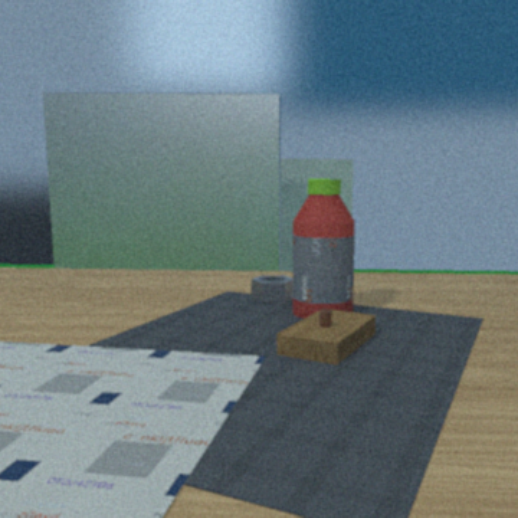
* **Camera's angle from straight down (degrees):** 81
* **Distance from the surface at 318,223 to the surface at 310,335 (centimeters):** 11.8
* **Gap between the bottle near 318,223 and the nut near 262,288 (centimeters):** 2.2
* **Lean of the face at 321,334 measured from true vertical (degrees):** 87
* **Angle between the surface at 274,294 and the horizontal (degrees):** 90
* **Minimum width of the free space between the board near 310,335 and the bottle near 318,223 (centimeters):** 1.8
